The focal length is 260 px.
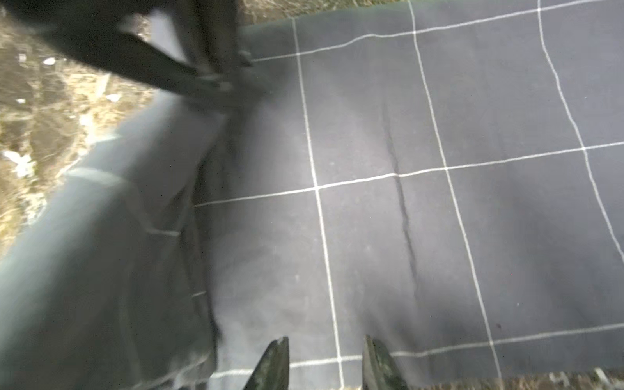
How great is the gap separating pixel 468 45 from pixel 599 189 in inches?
4.76

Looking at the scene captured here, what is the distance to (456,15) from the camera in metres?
0.195

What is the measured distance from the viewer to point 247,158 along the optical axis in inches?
7.23

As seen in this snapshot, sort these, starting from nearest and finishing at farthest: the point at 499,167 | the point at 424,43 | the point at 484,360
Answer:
the point at 484,360 → the point at 499,167 → the point at 424,43

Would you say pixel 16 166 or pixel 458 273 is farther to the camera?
pixel 16 166

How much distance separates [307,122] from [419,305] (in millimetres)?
132

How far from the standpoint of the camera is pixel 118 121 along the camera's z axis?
0.672 feet

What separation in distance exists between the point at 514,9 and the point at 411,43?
8.1 cm

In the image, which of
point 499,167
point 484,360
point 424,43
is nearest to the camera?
point 484,360

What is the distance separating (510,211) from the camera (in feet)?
0.511

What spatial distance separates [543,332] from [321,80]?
200 millimetres

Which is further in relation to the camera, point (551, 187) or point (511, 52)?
point (511, 52)

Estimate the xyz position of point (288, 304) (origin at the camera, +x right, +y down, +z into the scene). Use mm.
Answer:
(-14, 63, 162)

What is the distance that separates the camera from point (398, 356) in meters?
0.148

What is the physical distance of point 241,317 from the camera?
0.538ft

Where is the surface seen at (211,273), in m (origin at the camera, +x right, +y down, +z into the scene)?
(-0.064, 0.047, 0.172)

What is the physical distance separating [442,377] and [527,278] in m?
0.073

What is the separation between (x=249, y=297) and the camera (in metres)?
0.166

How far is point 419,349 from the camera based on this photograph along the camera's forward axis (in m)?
0.148

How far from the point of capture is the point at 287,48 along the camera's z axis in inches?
8.09

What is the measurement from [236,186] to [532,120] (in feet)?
0.659

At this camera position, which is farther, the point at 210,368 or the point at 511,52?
the point at 511,52

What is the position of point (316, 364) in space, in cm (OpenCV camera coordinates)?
(0.3, 9.3, 15.3)
